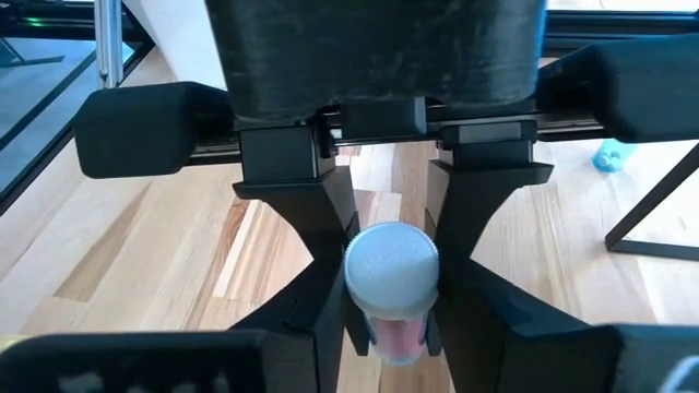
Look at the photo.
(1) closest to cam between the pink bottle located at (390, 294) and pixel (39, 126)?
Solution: pink bottle located at (390, 294)
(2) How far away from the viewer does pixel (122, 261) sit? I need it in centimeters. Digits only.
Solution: 28.7
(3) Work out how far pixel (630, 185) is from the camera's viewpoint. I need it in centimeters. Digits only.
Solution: 30.3
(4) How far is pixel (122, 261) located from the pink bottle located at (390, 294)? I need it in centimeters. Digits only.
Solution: 28.2
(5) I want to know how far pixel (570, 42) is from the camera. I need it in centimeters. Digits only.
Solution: 41.4
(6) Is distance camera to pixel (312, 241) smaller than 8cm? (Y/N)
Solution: N.
